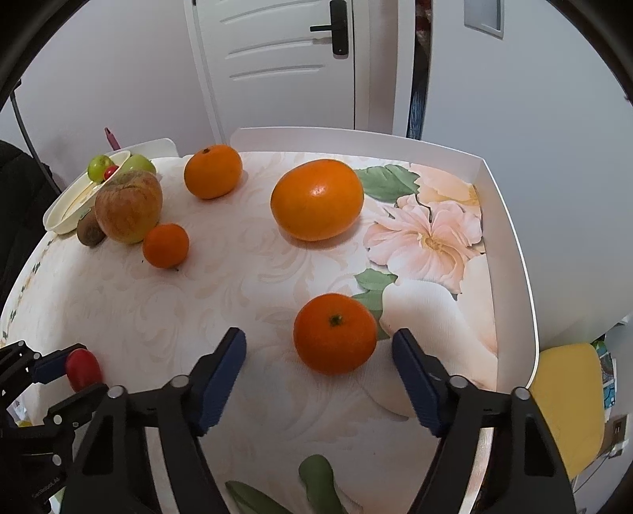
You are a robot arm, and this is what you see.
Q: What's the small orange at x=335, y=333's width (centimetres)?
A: About 3.6 centimetres
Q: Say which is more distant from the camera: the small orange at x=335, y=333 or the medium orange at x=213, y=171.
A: The medium orange
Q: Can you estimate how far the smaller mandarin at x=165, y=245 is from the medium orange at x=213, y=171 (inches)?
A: About 3.2 inches
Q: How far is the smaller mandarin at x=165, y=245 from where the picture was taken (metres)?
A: About 0.140 metres
